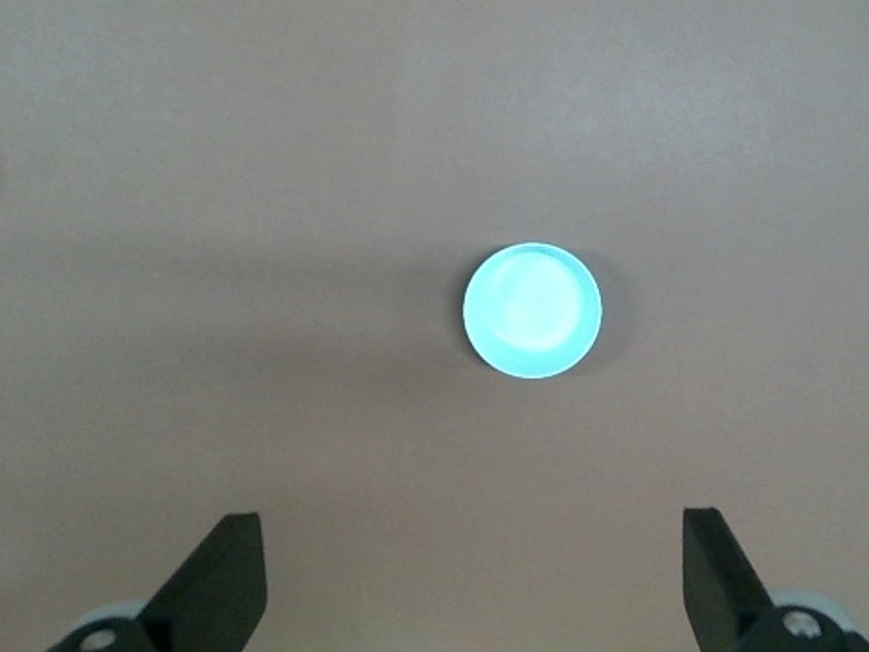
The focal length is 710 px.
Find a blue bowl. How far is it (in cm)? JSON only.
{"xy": [533, 311], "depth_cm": 65.1}
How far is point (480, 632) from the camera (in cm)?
70.7
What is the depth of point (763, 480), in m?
0.682
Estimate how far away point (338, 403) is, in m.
0.676
